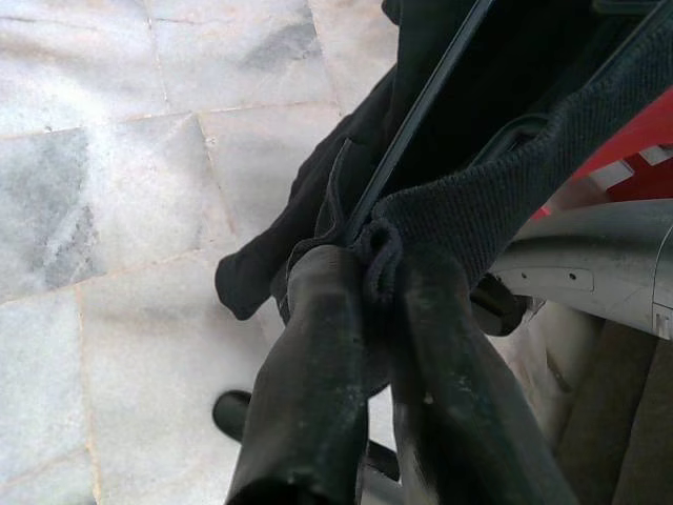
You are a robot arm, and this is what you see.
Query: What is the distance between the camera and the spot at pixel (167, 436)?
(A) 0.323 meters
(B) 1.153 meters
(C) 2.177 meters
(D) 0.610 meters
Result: (D)
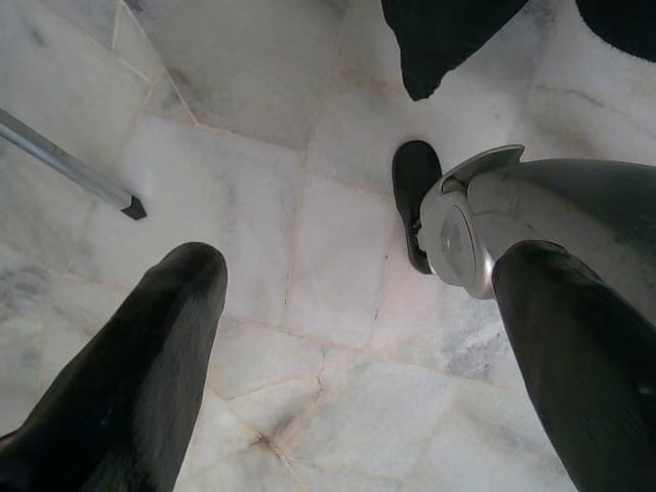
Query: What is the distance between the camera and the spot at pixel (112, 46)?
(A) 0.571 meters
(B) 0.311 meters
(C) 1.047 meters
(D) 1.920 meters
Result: (A)
